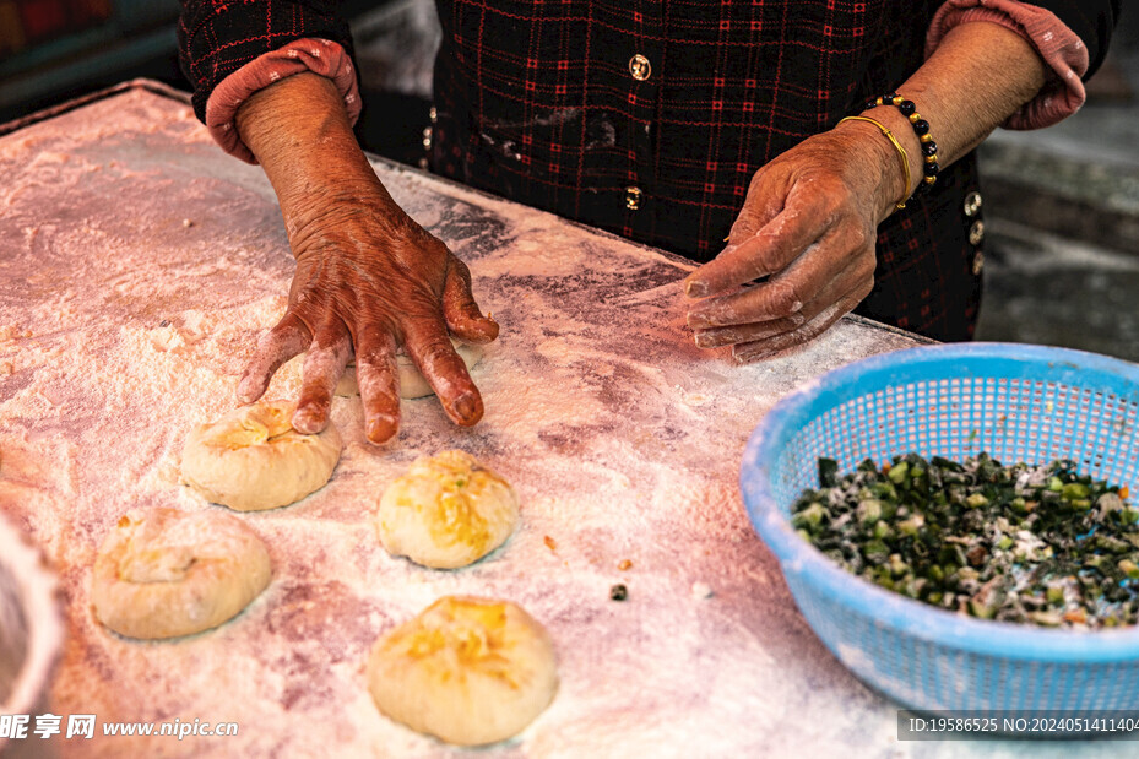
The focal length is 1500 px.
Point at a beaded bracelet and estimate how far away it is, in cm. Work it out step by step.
Pixel: (921, 136)
Edges: (893, 93), (934, 183)
Apparent size = sqrt((934 - 893)^2 + (183 - 93)^2) = 99 px
Physical size ≈ 6.0 cm
Depth = focal length * physical size / apparent size = 1500 * 6.0 / 99 = 90.9 cm
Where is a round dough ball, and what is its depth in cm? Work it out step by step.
Pixel: (465, 671)
Edges: (367, 676), (553, 666)
Apparent size = sqrt((553 - 367)^2 + (676 - 666)^2) = 186 px
Physical size ≈ 8.4 cm
Depth = focal length * physical size / apparent size = 1500 * 8.4 / 186 = 67.7 cm
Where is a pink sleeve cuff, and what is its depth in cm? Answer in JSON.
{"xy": [1043, 43], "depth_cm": 91.9}
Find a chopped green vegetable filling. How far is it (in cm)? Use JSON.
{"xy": [994, 540], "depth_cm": 70.8}
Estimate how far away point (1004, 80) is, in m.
0.934
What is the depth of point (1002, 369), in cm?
76.5
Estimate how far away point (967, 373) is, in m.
0.768
